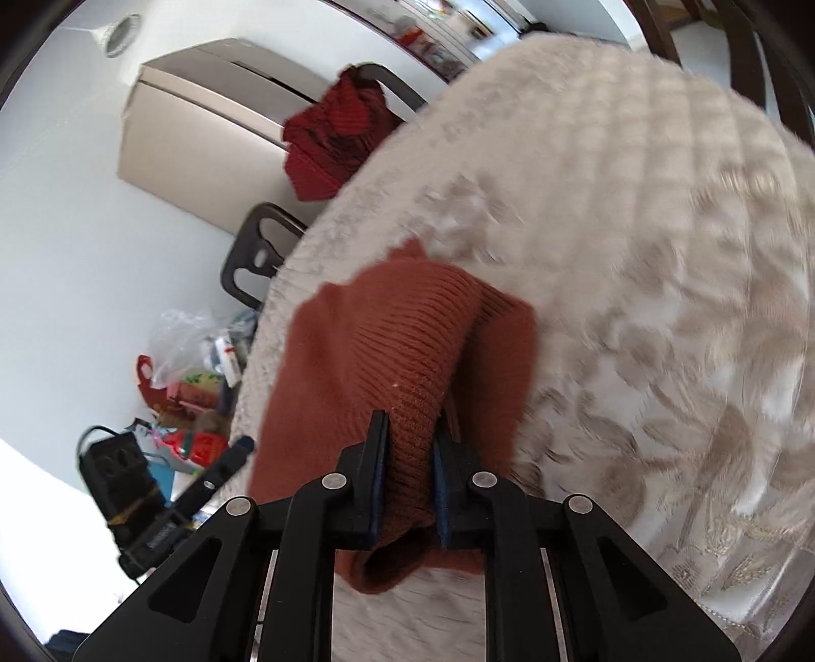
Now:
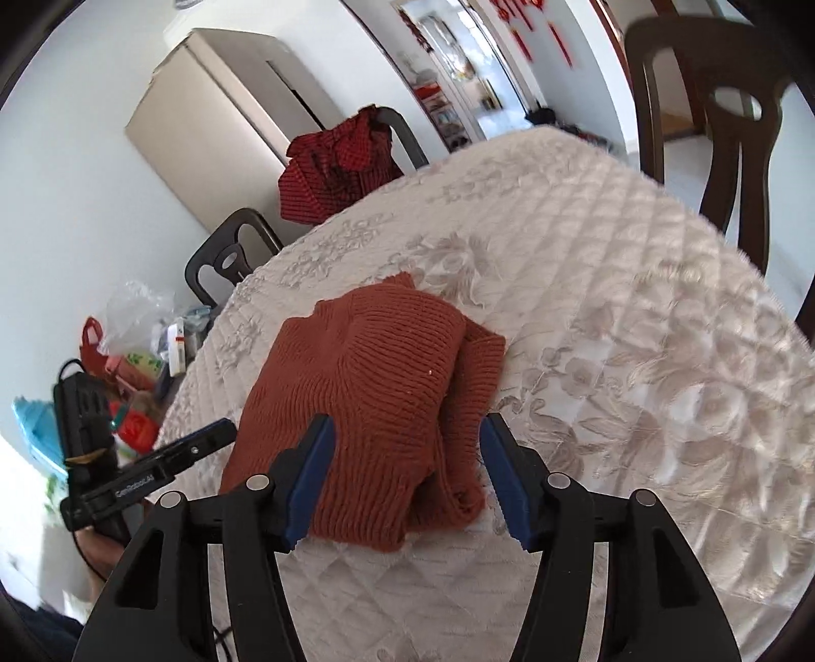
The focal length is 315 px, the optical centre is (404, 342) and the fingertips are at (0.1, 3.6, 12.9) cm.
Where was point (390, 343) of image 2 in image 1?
[390, 336]
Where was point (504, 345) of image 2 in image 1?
[533, 315]
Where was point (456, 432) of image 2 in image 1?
[486, 443]
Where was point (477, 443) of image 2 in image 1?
[509, 456]
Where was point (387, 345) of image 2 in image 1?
[387, 339]
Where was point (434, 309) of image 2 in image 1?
[437, 282]
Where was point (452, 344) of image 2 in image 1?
[459, 325]
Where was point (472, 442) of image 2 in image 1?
[505, 456]
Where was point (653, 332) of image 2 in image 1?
[732, 275]
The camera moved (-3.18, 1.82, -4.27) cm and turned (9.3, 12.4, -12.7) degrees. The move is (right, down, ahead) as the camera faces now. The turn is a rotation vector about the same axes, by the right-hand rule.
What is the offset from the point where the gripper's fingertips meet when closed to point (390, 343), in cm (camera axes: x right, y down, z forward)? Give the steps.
Same point in image 1: (390, 336)
Lens distortion: small
Corrected for the turn = (390, 336) rotated by (-9.3, -12.4, 12.7) degrees = (316, 377)
Shift in x = 316 - 390 = -74 px
Pixels from centre = 316 - 404 = -88 px
Depth = (focal length * move right - pixels from centre * move ahead) / shift = (315 * (-3.18) - (-88) * (-4.27)) / (-74) = (-1001.7 - 375.76) / (-74) = -1377.46 / (-74) = 18.6 cm
Right of the camera = (x - centre x) * depth / focal length = (390 - 404) * 18.6 / 315 = -0.8 cm
Down from the camera = (y - centre y) * depth / focal length = (343 - 342) * 18.6 / 315 = 0.1 cm
From the fingertips = (right, down, depth) - fingertips = (-0.8, 0.1, 18.6) - (0.1, 3.6, 12.9) = (-0.9, -3.5, 5.7) cm
Would the fingertips close on that exact spot? no
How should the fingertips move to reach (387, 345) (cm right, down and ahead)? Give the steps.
Same point in image 1: (387, 339)
Lens distortion: small
Corrected for the turn = (387, 339) rotated by (-9.3, -12.4, 12.7) degrees = (312, 379)
Shift in x = 312 - 387 = -75 px
Pixels from centre = 312 - 404 = -92 px
Depth = (focal length * move right - pixels from centre * move ahead) / shift = (315 * (-3.18) - (-92) * (-4.27)) / (-75) = (-1001.7 - 392.84) / (-75) = -1394.54 / (-75) = 18.6 cm
Right of the camera = (x - centre x) * depth / focal length = (387 - 404) * 18.6 / 315 = -1.0 cm
Down from the camera = (y - centre y) * depth / focal length = (345 - 342) * 18.6 / 315 = 0.2 cm
From the fingertips = (right, down, depth) - fingertips = (-1.0, 0.2, 18.6) - (0.1, 3.6, 12.9) = (-1.1, -3.4, 5.7) cm
Would the fingertips close on that exact spot? no
